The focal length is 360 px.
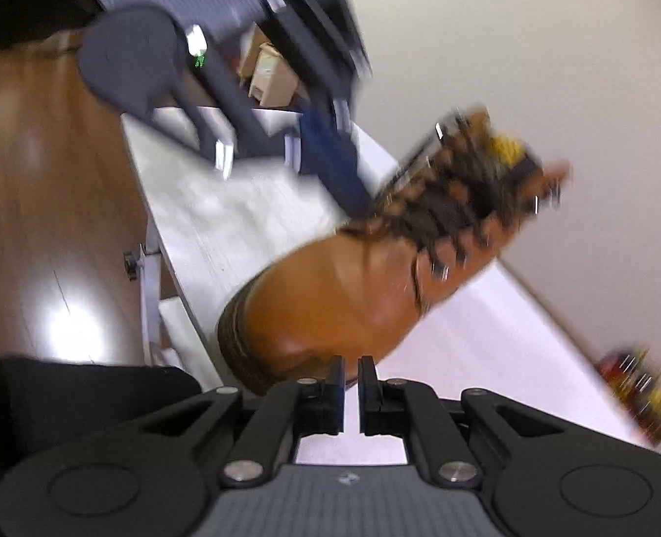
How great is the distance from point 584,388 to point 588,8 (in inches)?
70.93

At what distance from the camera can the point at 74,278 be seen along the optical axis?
3.209 feet

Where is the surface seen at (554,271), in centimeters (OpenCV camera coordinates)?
(118.3, 1.2, 168.4)

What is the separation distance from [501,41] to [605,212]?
1009 mm

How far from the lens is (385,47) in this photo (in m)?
1.899

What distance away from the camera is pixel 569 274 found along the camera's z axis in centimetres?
162.8

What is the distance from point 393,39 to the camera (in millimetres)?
1844

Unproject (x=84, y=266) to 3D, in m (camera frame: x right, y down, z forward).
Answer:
(-0.826, -0.014, 1.027)

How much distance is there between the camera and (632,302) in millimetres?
1399

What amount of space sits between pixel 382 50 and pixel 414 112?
45.8 centimetres

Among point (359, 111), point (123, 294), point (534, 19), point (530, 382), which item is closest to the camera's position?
point (530, 382)

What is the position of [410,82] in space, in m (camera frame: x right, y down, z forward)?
(0.449, -1.080, 1.887)

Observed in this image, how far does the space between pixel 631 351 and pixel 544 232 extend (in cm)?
81.8

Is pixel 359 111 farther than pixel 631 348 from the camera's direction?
Yes

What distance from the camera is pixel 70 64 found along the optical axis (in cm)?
187.0

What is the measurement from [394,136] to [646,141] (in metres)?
1.437

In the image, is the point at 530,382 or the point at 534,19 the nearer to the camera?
the point at 530,382

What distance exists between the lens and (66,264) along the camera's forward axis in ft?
3.265

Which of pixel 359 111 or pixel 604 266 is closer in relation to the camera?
pixel 604 266

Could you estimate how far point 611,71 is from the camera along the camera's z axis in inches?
44.66

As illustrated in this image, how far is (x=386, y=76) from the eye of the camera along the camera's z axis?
1.976 m

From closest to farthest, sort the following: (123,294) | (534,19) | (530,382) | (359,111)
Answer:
(530,382) < (123,294) < (534,19) < (359,111)

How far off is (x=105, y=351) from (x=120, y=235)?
0.453m
